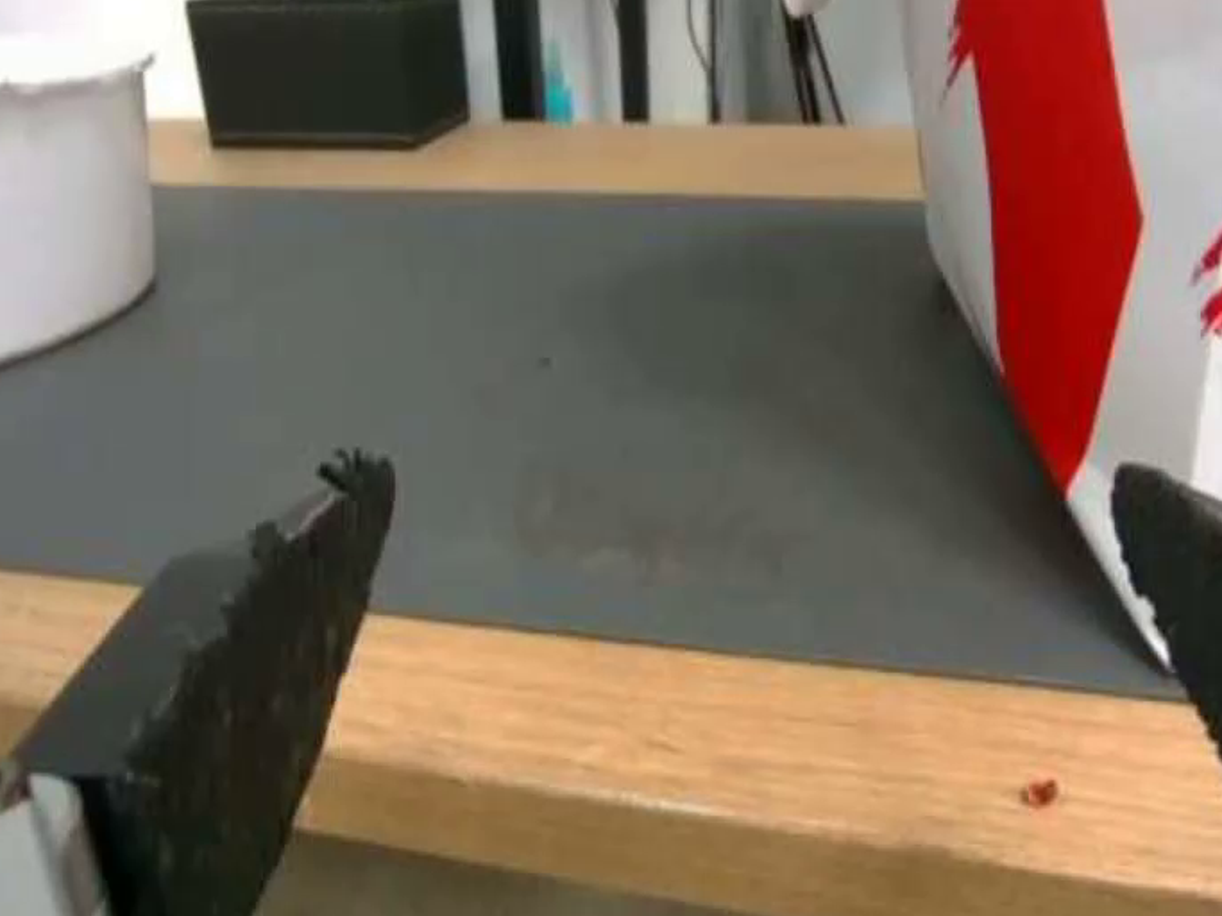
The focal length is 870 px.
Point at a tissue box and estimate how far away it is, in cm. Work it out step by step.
Pixel: (337, 68)
Opposite edges: (199, 72), (464, 63)
Size in the image = √((464 - 199)² + (72 - 63)²) = 265 px
True size ≈ 23.2 cm
Depth = focal length · true size / size in the image = 870 · 23.2 / 265 = 76.2 cm
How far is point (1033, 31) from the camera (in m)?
0.233
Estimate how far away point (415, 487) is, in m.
0.329
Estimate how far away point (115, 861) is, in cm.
7.2
